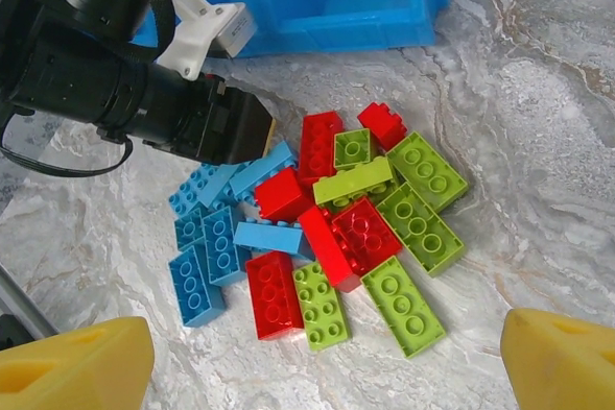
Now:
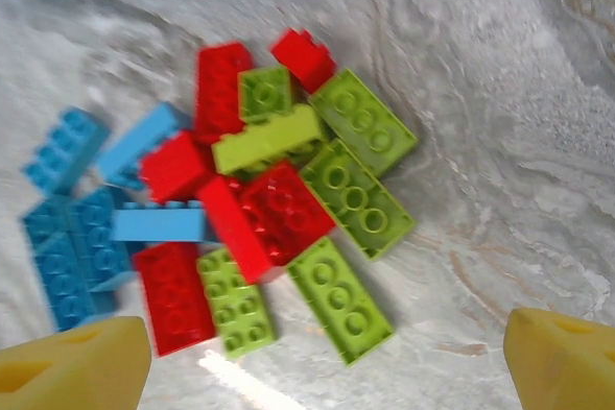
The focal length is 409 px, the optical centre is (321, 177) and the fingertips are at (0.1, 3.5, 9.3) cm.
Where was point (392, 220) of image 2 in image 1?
[446, 244]
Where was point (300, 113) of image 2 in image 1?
[378, 162]
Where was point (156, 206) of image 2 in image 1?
[266, 222]
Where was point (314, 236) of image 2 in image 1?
[385, 255]
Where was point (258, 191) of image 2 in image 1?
[344, 218]
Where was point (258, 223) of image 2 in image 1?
[343, 242]
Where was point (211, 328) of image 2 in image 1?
[300, 320]
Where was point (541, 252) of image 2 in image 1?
[570, 277]
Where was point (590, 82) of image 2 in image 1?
[610, 145]
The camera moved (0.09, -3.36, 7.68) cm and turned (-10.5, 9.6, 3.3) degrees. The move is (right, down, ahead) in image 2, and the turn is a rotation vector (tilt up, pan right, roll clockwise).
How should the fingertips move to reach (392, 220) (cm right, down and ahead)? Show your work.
In image 1: (446, 244)
Lens distortion: small
With the camera's turn undone = (446, 244) rotated by (10.5, -9.6, -3.3) degrees = (374, 162)
Parallax in y = 162 − 220 = -58 px
Pixels from centre = 162 − 177 = -15 px
Depth = (focal length × move down − pixels from centre × move ahead) / parallax = (409 × (-3.36) − (-15) × 7.68) / (-58) = (-1374.24 − (-115.2)) / (-58) = -1259.04 / (-58) = 21.7 cm
Right of the camera = (x − centre x) × depth / focal length = (392 − 321) × 21.7 / 409 = 3.8 cm
Down from the camera = (y − centre y) × depth / focal length = (220 − 177) × 21.7 / 409 = 2.3 cm
From the fingertips = (right, down, depth) − fingertips = (3.8, 2.3, 21.7) − (0.1, 3.5, 9.3) = (3.7, -1.2, 12.4) cm
If I closed now, would that point be between the fingertips? no
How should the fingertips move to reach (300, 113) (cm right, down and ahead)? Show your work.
In image 1: (378, 162)
Lens distortion: small
With the camera's turn undone = (378, 162) rotated by (10.5, -9.6, -3.3) degrees = (306, 85)
Parallax in y = 85 − 113 = -28 px
Pixels from centre = 85 − 177 = -92 px
Depth = (focal length × move down − pixels from centre × move ahead) / parallax = (409 × (-3.36) − (-92) × 7.68) / (-28) = (-1374.24 − (-706.56)) / (-28) = -667.68 / (-28) = 23.8 cm
Right of the camera = (x − centre x) × depth / focal length = (300 − 321) × 23.8 / 409 = -1.2 cm
Down from the camera = (y − centre y) × depth / focal length = (113 − 177) × 23.8 / 409 = -3.7 cm
From the fingertips = (right, down, depth) − fingertips = (-1.2, -3.7, 23.8) − (0.1, 3.5, 9.3) = (-1.3, -7.2, 14.5) cm
If I closed now, would that point be between the fingertips? no
